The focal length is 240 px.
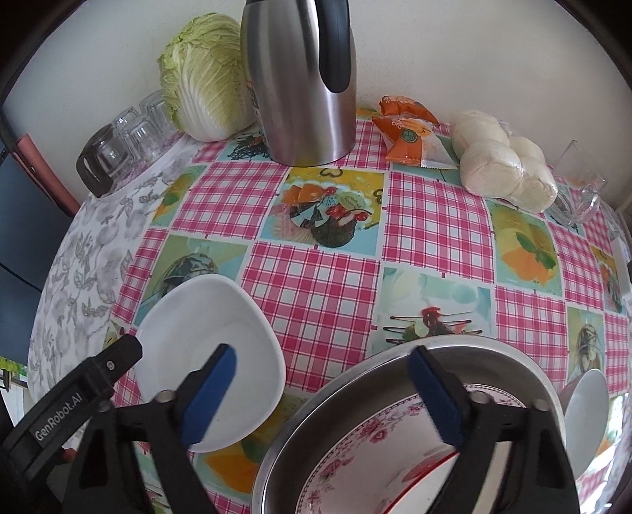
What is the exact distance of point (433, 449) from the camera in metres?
0.125

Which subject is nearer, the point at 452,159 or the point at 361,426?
the point at 361,426

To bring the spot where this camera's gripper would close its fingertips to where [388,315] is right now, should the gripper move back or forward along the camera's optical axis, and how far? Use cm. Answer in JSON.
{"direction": "forward", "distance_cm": 6.4}

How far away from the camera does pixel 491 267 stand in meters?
0.203

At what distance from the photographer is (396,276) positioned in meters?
0.206

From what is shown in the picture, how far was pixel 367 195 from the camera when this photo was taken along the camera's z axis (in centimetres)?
24.7

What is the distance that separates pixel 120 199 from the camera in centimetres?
29.9

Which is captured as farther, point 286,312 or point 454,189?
point 454,189

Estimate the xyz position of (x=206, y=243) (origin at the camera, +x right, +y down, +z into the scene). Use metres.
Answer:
(-0.122, -0.038, 0.238)

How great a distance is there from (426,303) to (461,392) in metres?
0.133

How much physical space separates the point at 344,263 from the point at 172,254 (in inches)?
7.48

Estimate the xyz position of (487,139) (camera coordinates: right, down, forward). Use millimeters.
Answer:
(186, -155, 189)

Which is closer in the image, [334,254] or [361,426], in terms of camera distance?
[361,426]

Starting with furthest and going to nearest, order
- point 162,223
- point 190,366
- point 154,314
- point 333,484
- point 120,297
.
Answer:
point 162,223
point 120,297
point 190,366
point 154,314
point 333,484

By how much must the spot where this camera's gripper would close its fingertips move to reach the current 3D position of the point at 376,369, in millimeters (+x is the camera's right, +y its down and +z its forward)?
(31, 15, 0)

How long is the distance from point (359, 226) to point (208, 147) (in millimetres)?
283

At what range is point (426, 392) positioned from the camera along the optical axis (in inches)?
3.40

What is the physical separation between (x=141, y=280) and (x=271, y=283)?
0.166 m

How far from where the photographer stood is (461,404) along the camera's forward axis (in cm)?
6.5

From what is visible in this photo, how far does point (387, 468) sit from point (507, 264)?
0.224 meters

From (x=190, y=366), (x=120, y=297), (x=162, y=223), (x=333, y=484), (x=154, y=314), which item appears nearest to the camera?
(x=333, y=484)

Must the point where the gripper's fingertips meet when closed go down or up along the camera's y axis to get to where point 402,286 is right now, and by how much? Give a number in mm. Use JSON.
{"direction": "up", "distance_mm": 30}

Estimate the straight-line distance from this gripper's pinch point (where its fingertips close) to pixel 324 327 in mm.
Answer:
66

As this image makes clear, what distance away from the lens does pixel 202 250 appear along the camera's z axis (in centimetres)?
23.5

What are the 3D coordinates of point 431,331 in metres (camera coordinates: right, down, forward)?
(0.094, 0.044, 0.187)

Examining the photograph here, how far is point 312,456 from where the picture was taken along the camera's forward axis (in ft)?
0.366

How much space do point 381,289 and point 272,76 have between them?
23.1 cm
